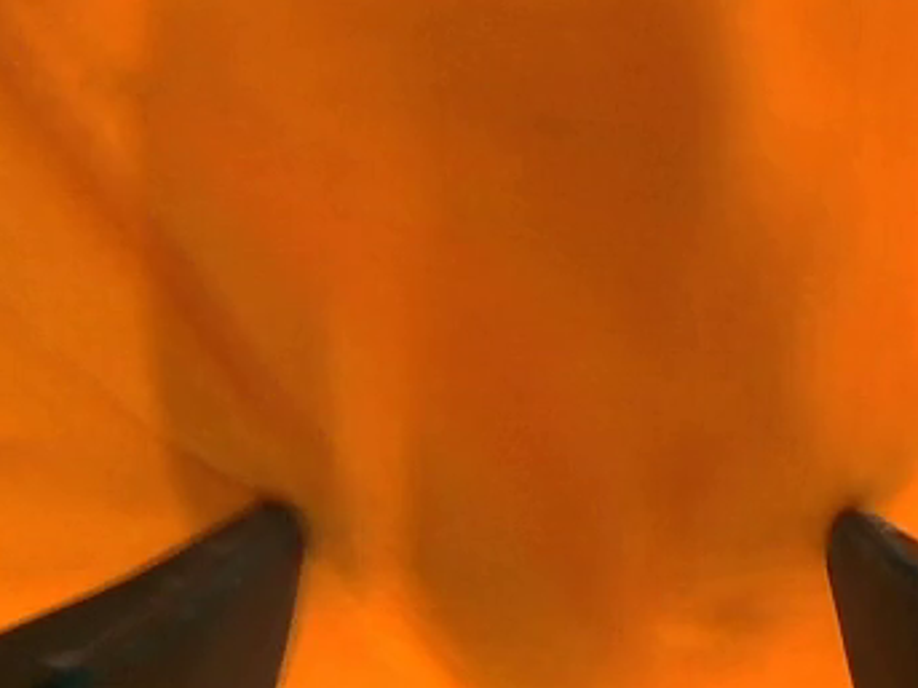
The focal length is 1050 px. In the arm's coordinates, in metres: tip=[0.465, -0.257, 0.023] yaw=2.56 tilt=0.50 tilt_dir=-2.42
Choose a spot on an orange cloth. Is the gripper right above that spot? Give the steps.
Orange cloth: pixel (579, 172)
Going straight down, the gripper lands at: (561, 521)
Offset right in the picture ≈ 0.003 m
Offset up in the picture ≈ 0.051 m
Picture right, in the arm's axes = (cos(yaw), sin(yaw)) = (cos(2.56), sin(2.56)) = (-0.836, 0.549)
Picture up, in the arm's axes = (-sin(yaw), cos(yaw)) = (-0.549, -0.836)
Move = offset right × picture right + offset up × picture up = 0.003 × (-0.836, 0.549) + 0.051 × (-0.549, -0.836) = (-0.031, -0.041) m
Target = tip + move = (0.465, -0.257) + (-0.031, -0.041) = (0.434, -0.298) m
Length of the move = √((-0.031)² + (-0.041)²) = 0.051 m
Lined up (within 0.02 m)? 0.051 ≥ 0.02, so no
